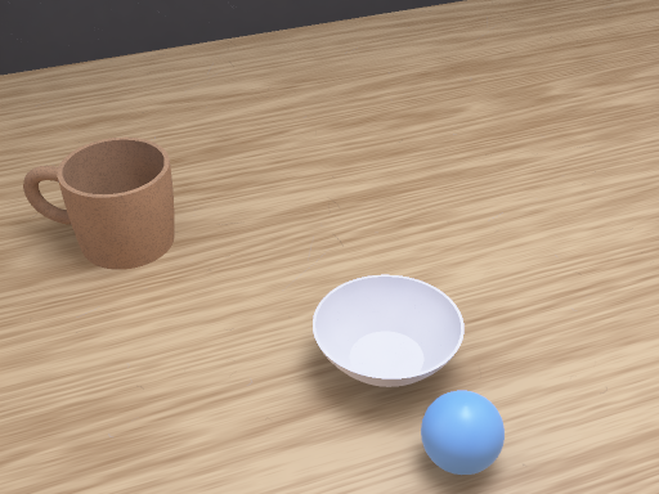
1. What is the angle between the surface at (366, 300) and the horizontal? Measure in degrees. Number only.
54
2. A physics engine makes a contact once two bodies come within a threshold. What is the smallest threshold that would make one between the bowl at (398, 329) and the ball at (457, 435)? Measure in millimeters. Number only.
16
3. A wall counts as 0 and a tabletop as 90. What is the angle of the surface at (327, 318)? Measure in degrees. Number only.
32
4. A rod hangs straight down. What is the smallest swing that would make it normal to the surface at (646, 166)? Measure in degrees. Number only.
0
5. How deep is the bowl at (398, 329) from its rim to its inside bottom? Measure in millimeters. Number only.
27
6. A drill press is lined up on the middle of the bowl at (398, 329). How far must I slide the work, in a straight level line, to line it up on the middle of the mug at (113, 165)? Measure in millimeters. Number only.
215
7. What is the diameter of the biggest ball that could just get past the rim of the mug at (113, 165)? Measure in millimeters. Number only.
67
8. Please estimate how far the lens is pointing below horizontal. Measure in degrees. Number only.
38
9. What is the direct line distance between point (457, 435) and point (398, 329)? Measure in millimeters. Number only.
112
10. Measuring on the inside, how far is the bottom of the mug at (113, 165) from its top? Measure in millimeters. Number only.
58
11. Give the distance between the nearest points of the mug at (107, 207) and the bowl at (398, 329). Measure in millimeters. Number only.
136
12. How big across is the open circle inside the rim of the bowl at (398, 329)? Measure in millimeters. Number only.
83
